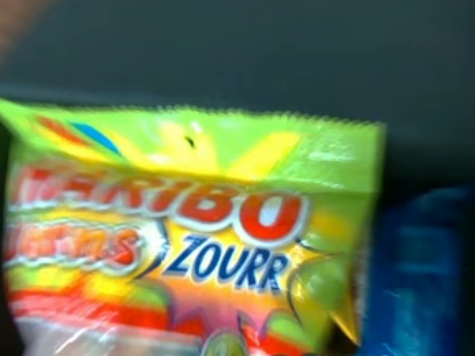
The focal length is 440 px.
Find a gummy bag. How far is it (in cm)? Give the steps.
Pixel: (190, 212)
Endpoints: (6, 280), (357, 321)
Apparent size = sqrt((357 - 6)^2 + (321 - 280)^2) = 353 px
True size: about 12.3 cm
Depth = focal length * true size / apparent size = 440 * 12.3 / 353 = 15.3 cm
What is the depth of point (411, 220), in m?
0.166
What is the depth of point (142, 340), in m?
0.133
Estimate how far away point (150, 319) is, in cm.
13.4
